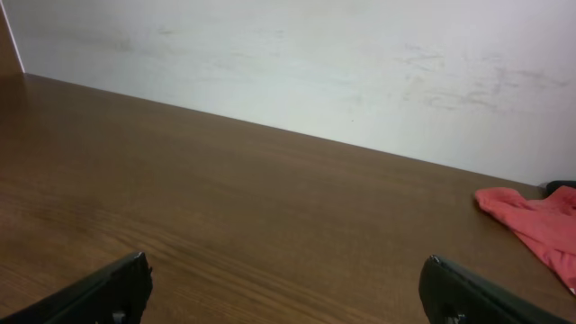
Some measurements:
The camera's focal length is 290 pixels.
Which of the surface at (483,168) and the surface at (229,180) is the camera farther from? The surface at (483,168).
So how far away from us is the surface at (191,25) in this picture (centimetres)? 63.3 cm.
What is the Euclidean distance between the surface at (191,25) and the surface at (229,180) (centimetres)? 38.7 cm.
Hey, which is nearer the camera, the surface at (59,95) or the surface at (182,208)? The surface at (182,208).
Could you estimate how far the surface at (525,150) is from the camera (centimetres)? 52.5 cm.
